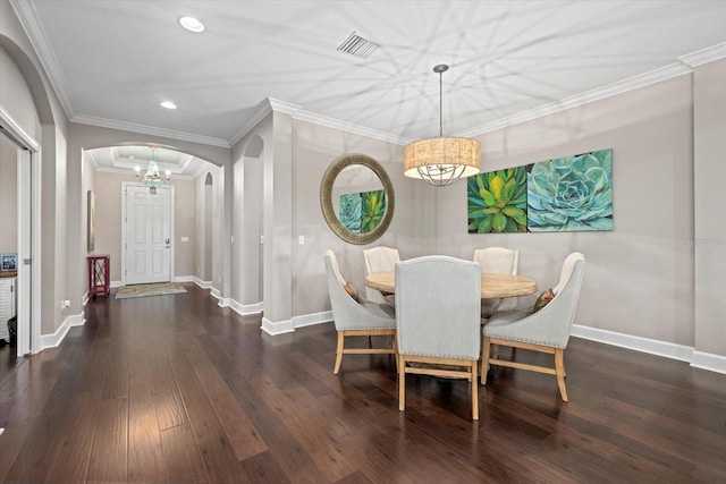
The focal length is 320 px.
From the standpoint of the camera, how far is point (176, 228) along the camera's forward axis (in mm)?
7566

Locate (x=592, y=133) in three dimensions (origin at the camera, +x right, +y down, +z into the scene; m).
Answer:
(2.42, -1.15, 3.34)

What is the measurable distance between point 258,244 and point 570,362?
4.15 meters

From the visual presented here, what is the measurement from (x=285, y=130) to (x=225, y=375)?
104 inches

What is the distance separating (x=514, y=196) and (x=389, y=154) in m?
1.90

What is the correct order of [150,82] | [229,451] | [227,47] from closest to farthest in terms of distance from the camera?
[229,451], [227,47], [150,82]

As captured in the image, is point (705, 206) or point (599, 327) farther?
point (599, 327)

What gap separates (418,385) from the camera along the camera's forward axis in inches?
93.6

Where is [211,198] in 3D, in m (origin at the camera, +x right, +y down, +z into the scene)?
(-3.16, -0.90, 6.63)

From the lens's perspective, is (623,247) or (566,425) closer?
(566,425)

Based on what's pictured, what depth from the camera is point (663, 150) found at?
2.92 m

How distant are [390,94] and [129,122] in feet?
11.2

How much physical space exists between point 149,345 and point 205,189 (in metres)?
4.34

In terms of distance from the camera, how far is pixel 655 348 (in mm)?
2939

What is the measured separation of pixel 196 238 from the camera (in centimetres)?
761

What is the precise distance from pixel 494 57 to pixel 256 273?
3.98 m

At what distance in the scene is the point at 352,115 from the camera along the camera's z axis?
13.2 feet

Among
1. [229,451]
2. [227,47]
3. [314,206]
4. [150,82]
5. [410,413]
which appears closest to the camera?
[229,451]

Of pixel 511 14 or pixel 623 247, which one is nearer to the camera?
pixel 511 14

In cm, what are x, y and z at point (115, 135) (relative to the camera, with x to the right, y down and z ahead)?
(-323, -139, 413)

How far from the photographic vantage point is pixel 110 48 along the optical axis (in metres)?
2.54

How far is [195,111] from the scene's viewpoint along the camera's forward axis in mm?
3791

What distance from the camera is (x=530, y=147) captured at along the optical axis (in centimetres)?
386
